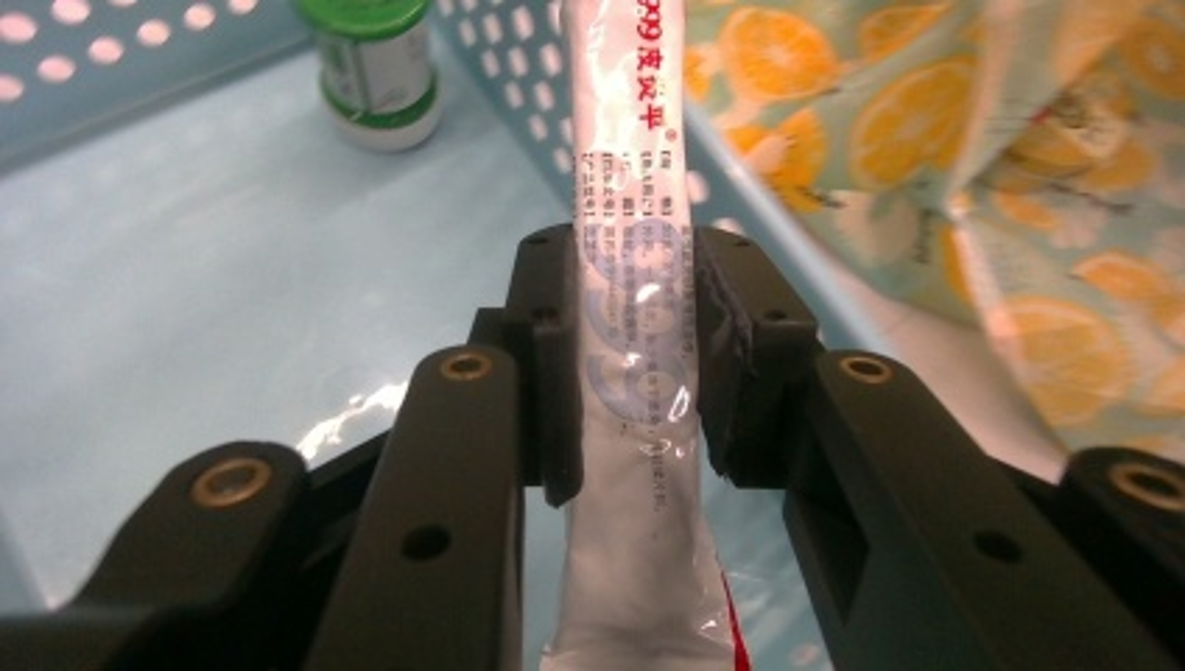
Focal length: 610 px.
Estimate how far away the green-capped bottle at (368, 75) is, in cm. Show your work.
True size ~ 3.5 cm
Edges: (320, 75), (434, 75)
Size in pixels = 434 - 320 = 114 px
Depth = focal length * true size / size in pixels = 610 * 3.5 / 114 = 18.7 cm
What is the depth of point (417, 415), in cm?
6.9
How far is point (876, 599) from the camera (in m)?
0.062
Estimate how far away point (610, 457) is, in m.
0.098
